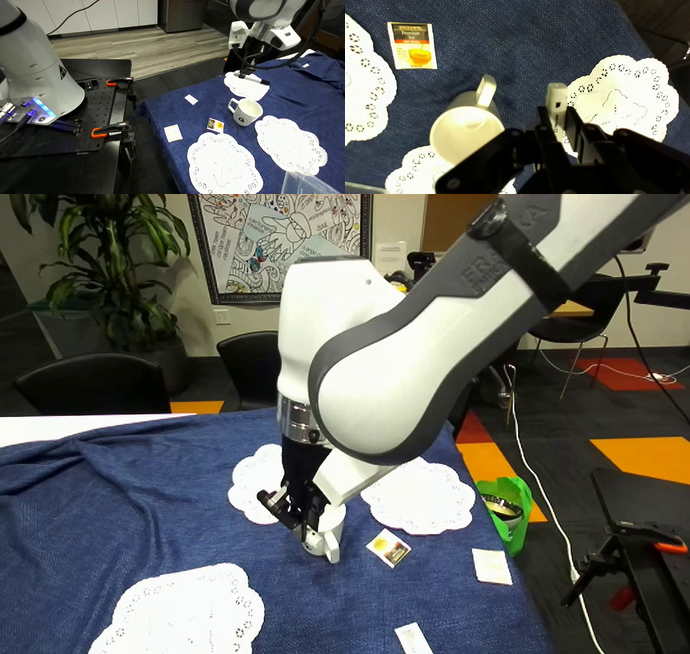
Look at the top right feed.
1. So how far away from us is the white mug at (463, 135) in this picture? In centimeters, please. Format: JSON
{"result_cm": 32.0}
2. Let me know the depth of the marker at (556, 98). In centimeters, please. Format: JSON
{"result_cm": 15.8}
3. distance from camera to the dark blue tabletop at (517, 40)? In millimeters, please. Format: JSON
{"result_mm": 310}
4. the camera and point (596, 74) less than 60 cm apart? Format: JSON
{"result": true}
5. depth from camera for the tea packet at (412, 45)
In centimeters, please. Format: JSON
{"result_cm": 27.8}
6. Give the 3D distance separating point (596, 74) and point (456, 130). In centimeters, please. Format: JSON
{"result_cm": 26.1}
